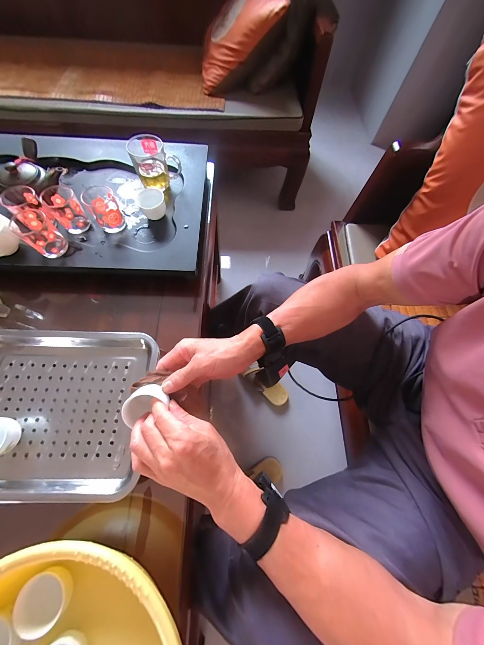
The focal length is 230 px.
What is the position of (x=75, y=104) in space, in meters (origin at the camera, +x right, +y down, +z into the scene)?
(-0.623, -0.817, 0.875)

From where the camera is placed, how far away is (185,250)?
0.458 m

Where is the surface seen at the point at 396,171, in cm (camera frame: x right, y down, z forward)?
(37.6, -36.9, 57.1)

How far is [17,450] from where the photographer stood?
34.1cm

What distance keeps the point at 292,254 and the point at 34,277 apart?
1.221 metres

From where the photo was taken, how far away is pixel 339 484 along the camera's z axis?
0.410 m

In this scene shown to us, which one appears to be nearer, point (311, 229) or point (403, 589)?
point (403, 589)

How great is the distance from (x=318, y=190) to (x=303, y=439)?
115.1 centimetres

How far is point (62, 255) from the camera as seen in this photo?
0.435 meters

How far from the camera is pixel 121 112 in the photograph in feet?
2.896

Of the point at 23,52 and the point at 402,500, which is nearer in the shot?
the point at 402,500

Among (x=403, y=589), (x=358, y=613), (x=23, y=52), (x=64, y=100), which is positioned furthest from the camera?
(x=23, y=52)

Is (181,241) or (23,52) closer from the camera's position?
(181,241)

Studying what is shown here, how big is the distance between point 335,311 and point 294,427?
2.159 ft

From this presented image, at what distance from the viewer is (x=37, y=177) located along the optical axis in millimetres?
472

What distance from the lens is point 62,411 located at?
1.201ft

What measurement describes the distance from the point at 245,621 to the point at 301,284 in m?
0.463

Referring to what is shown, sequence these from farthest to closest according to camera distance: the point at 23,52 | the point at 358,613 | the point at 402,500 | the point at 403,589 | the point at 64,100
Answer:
the point at 23,52 → the point at 64,100 → the point at 402,500 → the point at 403,589 → the point at 358,613

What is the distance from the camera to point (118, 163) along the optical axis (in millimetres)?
540

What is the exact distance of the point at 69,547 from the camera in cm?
25.8

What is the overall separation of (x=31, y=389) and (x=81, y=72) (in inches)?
52.36

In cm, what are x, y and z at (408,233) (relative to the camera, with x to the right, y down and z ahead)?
(41.8, -22.3, 58.8)

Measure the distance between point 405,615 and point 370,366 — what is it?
311 millimetres
